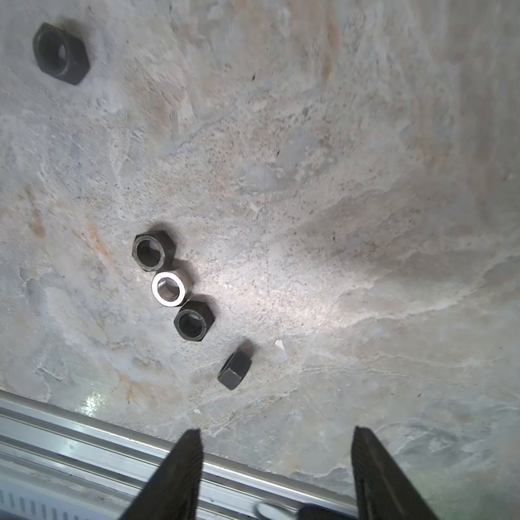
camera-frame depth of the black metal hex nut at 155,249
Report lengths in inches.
approximately 7.0 in
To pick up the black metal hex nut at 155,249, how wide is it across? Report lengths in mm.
approximately 24 mm
